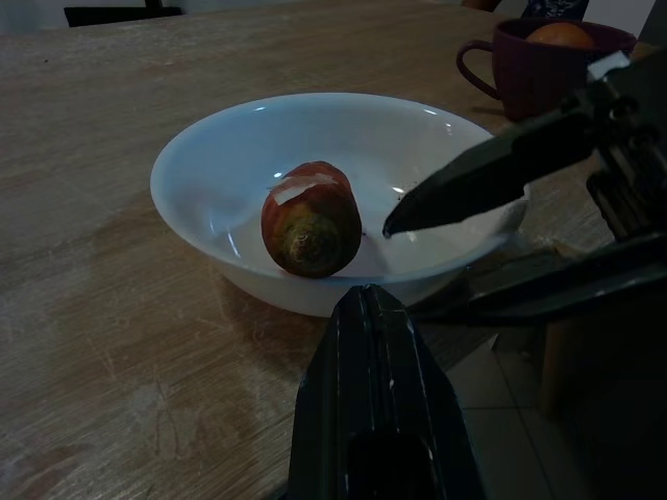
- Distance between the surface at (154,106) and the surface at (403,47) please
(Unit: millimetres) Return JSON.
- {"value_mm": 313}
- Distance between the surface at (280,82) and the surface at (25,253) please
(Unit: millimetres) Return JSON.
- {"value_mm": 274}
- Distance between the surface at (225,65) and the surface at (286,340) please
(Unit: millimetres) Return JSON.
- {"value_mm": 367}
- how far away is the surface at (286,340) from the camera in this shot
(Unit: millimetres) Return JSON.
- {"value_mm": 167}
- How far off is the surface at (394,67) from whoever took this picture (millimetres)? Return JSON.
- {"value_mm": 441}
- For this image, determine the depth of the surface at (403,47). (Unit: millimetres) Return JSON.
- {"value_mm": 504}
